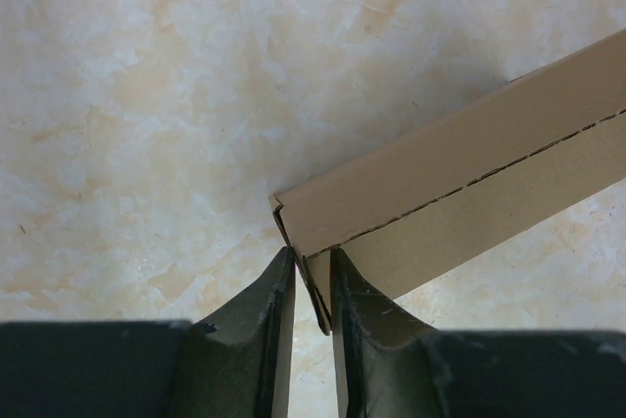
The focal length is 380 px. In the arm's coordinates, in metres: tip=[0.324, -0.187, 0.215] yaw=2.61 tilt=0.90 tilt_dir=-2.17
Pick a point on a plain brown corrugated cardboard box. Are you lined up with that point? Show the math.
Plain brown corrugated cardboard box: pixel (484, 148)
Where the gripper would land if lowered straight down: (313, 257)
Error right in the picture ≈ 0.072 m
Error up in the picture ≈ 0.046 m
Picture right, in the arm's axes = (cos(yaw), sin(yaw)) = (cos(2.61), sin(2.61)) = (-0.862, 0.507)
Picture up, in the arm's axes = (-sin(yaw), cos(yaw)) = (-0.507, -0.862)
Move = error right · picture right + error up · picture up = 0.072 · (-0.862, 0.507) + 0.046 · (-0.507, -0.862) = (-0.085, -0.003) m
Target = tip + move = (0.324, -0.187) + (-0.085, -0.003) = (0.239, -0.190) m
Length of the move = √((-0.085)² + (-0.003)²) = 0.085 m
Lined up (within 0.02 m)? 0.085 ≥ 0.02, so no
